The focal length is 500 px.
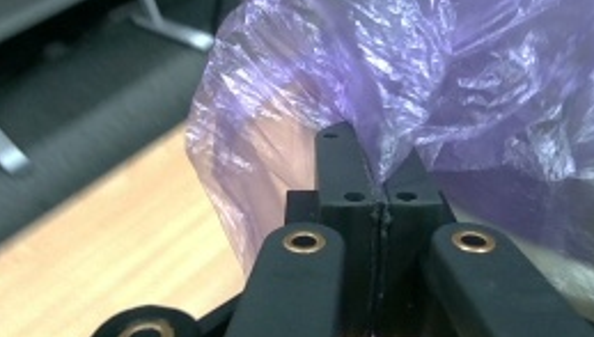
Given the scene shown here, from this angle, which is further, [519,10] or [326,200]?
[519,10]

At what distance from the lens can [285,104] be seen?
0.493 ft

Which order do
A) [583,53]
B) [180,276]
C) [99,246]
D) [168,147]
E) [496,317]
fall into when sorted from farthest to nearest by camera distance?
1. [168,147]
2. [99,246]
3. [180,276]
4. [583,53]
5. [496,317]

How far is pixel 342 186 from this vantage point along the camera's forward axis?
0.09 meters

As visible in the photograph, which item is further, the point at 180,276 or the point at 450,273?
the point at 180,276

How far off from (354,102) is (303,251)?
2.77 inches

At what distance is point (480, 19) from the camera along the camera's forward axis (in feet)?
0.48

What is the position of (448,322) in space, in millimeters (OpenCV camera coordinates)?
(24, 24, 76)

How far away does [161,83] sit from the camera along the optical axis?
1.74 meters

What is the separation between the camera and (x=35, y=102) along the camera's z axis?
1772 millimetres

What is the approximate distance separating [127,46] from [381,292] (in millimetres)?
2061

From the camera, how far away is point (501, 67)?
148 mm

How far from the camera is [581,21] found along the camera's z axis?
0.475 feet

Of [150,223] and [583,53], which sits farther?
[150,223]

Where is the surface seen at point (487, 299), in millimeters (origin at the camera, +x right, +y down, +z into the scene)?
(25, 17, 65)

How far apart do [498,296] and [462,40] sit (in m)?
0.10

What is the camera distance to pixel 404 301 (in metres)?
0.09

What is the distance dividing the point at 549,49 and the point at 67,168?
5.035ft

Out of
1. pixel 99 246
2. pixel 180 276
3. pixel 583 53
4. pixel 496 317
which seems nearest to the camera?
pixel 496 317

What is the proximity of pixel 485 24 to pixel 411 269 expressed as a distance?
91 millimetres

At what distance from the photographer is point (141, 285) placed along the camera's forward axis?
350 millimetres

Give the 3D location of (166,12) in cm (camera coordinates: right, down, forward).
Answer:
(-54.5, -65.4, 209.3)

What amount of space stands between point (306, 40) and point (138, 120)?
1541 millimetres
